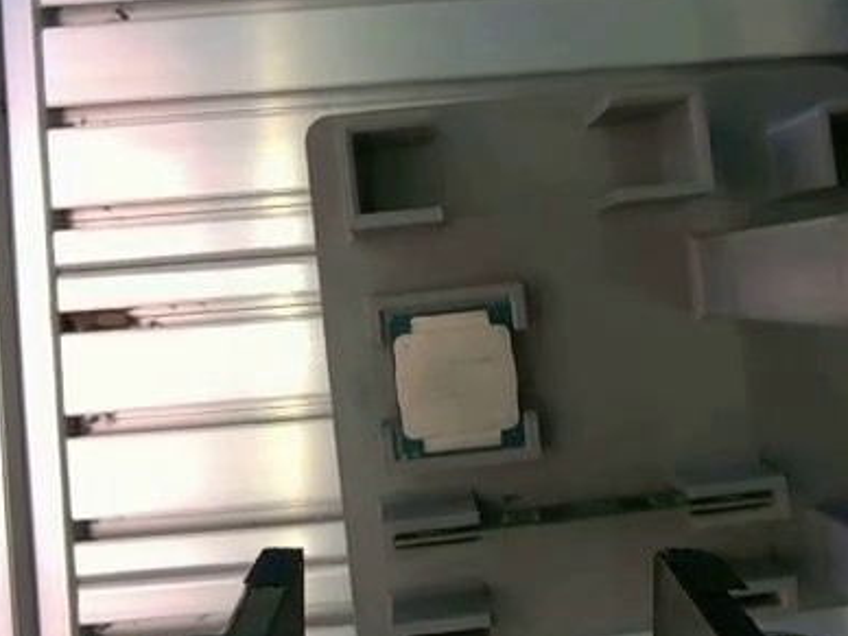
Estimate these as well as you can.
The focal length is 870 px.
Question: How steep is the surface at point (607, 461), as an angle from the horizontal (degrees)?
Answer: 1°.

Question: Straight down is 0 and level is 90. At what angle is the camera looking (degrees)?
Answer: 3°.

